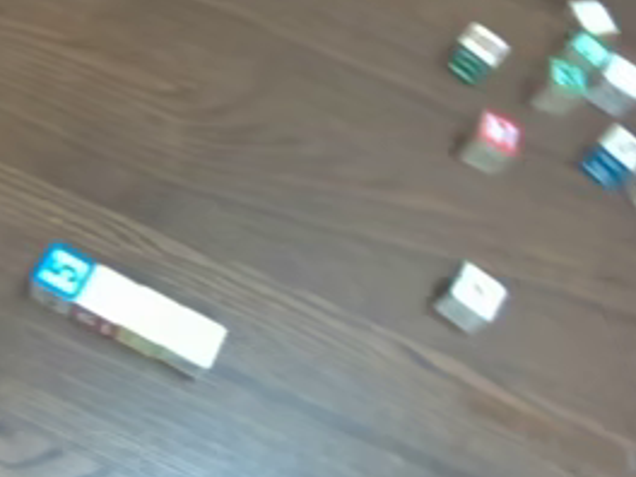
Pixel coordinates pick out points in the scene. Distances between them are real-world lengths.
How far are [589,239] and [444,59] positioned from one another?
7.30 inches

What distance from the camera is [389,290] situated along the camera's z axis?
1.900ft

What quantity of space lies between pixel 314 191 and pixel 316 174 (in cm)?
1.5

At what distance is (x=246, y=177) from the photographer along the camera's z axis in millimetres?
577

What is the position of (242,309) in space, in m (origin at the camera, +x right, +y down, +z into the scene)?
(-0.052, 0.048, 0.530)

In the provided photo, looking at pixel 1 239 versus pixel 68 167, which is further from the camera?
pixel 68 167

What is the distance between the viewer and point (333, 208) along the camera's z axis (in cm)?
59.2

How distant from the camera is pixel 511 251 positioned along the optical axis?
63.3 cm

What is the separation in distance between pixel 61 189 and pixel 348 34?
284 millimetres

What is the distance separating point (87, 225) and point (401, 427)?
0.248 m

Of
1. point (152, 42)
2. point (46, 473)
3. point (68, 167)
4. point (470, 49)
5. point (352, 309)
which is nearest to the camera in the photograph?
point (46, 473)

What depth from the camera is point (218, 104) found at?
59.4 cm

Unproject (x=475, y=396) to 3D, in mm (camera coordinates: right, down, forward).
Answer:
(103, 108, 568)

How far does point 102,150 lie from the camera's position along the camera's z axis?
21.36 inches

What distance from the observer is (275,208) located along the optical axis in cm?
57.4

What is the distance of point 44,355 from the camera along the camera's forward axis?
0.467m

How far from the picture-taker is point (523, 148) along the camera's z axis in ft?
2.241

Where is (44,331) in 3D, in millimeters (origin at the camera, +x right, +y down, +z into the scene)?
(-172, 59, 473)

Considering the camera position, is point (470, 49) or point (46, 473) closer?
point (46, 473)

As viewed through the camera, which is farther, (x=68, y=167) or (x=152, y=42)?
(x=152, y=42)

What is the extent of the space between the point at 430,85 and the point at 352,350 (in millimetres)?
248

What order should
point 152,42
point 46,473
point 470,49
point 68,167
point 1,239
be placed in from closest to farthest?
point 46,473 → point 1,239 → point 68,167 → point 152,42 → point 470,49

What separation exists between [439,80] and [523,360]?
0.779 ft
